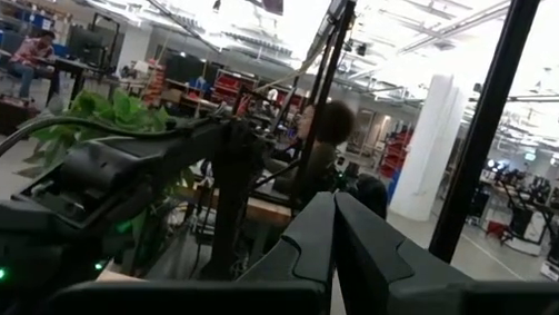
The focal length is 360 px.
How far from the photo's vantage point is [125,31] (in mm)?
5562

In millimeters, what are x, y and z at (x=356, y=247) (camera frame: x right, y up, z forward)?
(16, -19, 75)

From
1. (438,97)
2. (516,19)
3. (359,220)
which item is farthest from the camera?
(438,97)

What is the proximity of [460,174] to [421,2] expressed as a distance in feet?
14.09

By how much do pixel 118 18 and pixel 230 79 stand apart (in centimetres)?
191.4

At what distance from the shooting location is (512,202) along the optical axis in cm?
523.3

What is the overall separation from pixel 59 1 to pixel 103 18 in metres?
0.65

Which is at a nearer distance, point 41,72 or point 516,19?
point 516,19

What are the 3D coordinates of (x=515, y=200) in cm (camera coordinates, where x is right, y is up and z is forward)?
(358.7, -66.3, 521.1)

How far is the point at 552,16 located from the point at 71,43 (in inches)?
242.70

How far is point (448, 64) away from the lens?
504.1 centimetres

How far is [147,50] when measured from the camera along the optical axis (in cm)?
557.7

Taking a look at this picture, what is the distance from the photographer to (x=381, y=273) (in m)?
0.06

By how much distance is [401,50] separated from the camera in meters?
5.21

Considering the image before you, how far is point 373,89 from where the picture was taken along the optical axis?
18.061 feet

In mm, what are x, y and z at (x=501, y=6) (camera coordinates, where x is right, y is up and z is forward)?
(2428, 1651, 3689)

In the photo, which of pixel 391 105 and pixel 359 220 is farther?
pixel 391 105

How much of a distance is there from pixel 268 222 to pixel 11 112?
4.30 m

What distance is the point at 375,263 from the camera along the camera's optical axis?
0.211 ft

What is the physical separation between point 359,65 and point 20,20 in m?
4.97

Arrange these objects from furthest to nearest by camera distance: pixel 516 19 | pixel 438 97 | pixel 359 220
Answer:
pixel 438 97 > pixel 516 19 > pixel 359 220

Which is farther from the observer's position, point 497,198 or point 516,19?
point 497,198

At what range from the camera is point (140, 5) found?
5.50 m
